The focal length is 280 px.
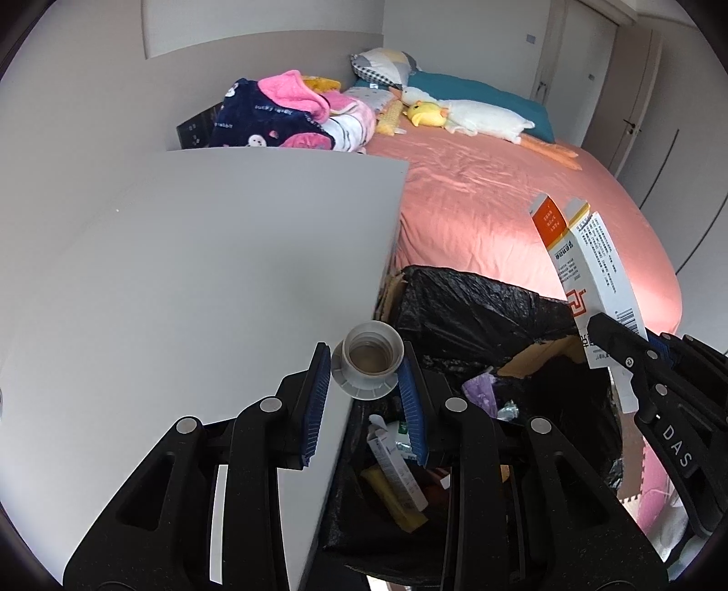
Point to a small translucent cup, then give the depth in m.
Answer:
[371, 359], 0.116 m

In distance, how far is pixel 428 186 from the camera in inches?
33.56

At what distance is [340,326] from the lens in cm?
21.1

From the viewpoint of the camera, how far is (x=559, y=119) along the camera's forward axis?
2.71m

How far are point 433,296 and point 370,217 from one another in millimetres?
154

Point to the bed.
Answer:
(523, 205)

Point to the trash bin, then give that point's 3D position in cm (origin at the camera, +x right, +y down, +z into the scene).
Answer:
(478, 296), at (15.5, 1.0, 36.6)

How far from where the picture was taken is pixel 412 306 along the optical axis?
37.3 cm

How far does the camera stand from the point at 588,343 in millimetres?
135

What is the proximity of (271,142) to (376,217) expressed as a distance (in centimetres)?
37.4

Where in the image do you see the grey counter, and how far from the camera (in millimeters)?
[205, 255], 248 millimeters

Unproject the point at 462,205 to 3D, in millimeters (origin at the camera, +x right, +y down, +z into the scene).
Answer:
(299, -258, 809)

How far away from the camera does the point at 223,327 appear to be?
0.20 metres

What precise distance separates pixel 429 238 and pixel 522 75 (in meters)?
2.61

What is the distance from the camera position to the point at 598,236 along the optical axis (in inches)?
4.62

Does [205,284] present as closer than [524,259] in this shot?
Yes

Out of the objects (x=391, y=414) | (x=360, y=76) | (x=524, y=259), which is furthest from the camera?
(x=360, y=76)

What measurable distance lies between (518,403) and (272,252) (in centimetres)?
49.1

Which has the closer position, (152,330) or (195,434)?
(195,434)

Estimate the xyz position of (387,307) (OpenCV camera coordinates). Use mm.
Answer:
(28, 23, 350)

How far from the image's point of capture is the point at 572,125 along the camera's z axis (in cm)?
265.8
